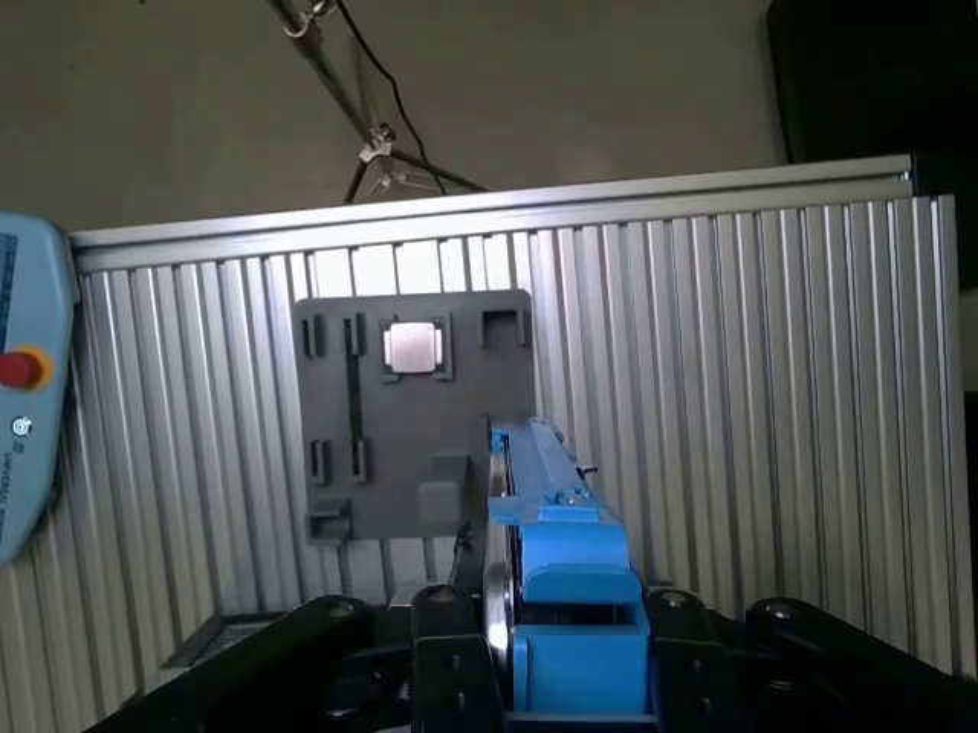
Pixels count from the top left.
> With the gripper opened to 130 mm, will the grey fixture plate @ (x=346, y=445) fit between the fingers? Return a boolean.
False
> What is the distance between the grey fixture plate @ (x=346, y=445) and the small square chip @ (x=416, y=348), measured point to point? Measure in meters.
My estimate is 0.107 m.
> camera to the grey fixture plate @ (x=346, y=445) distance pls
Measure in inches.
Somewhere near 20.7 in.
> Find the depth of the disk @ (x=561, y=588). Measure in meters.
Depth: 0.100 m.
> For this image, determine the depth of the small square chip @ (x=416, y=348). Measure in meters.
0.512 m.
